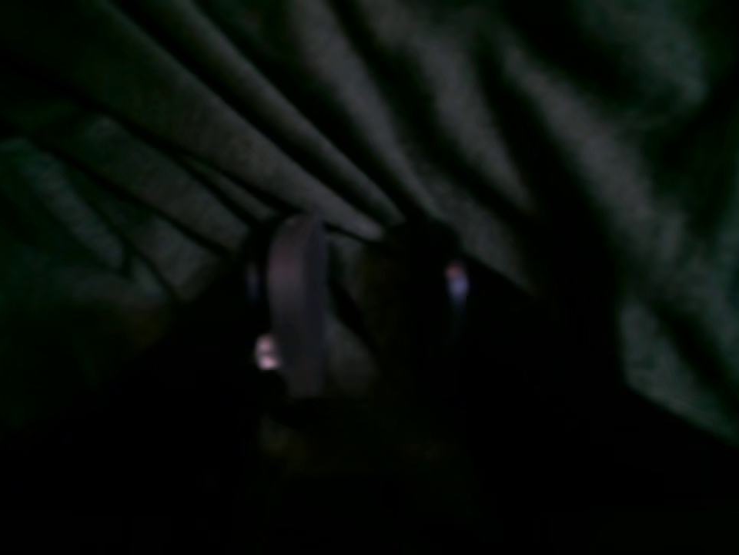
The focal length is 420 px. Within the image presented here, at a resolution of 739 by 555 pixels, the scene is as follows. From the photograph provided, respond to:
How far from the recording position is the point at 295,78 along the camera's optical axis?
0.339 feet

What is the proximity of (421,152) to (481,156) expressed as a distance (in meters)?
0.014

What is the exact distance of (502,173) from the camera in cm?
9.8

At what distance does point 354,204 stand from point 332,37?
1.60 inches

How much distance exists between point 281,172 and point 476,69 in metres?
0.052

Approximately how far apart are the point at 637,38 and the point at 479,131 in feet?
0.132

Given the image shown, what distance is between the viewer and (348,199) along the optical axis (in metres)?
0.102

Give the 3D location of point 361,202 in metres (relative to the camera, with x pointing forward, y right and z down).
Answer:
(0.102, -0.002, -0.018)

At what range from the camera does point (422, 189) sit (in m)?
0.100

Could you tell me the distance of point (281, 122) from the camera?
0.342ft

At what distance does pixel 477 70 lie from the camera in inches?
3.79

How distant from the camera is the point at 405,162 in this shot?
0.329 feet

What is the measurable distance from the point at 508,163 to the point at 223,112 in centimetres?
7.1

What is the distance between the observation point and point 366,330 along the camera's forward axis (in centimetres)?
10.1

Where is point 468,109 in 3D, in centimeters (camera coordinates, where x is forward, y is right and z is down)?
(9.7, 2.3, -3.9)

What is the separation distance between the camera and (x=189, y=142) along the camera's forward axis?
109 millimetres

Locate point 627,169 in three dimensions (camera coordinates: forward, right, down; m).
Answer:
(0.092, 0.057, -0.024)
